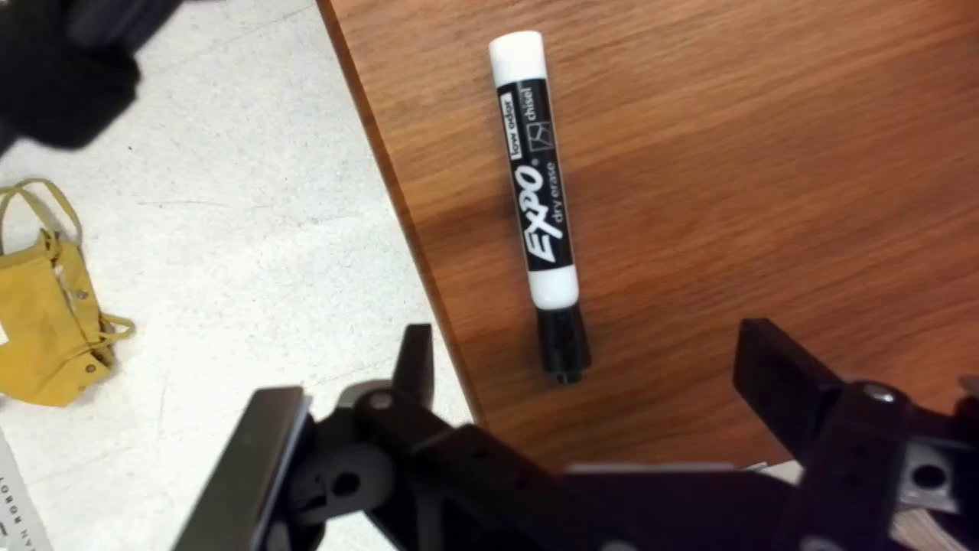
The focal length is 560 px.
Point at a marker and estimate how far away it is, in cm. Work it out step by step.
Position in the image: (522, 92)
Edge pixels: (513, 33), (566, 383)
Size in the image = √((566 - 513)² + (383 - 33)²) = 354 px
Physical size ≈ 11.8 cm
Distance = focal length × physical size / size in the image = 560 × 11.8 / 354 = 18.7 cm
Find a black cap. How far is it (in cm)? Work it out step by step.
Position in the image: (566, 354)
Edge pixels: (541, 348), (587, 342)
Size in the image = √((587 - 541)² + (348 - 342)²) = 46 px
Physical size ≈ 1.6 cm
Distance = focal length × physical size / size in the image = 560 × 1.6 / 46 = 19.5 cm
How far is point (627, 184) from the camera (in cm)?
19.6
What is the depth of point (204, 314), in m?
0.986
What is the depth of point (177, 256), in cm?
97.8
